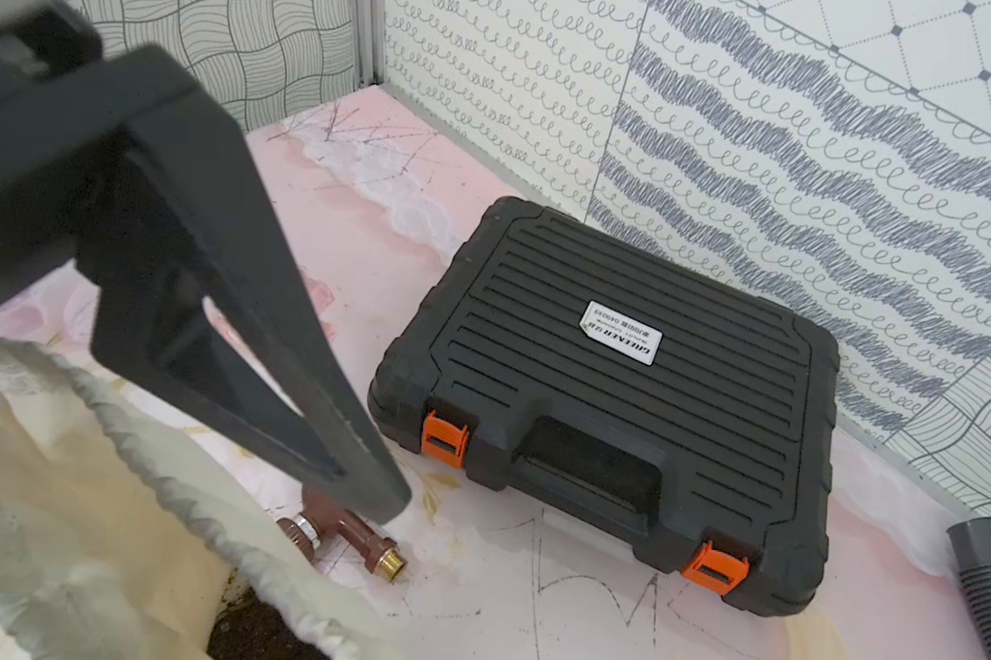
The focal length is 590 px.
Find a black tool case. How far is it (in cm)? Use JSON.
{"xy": [604, 382], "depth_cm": 48.3}
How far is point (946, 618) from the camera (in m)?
0.504
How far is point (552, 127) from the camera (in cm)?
69.8
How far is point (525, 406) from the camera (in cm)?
45.5
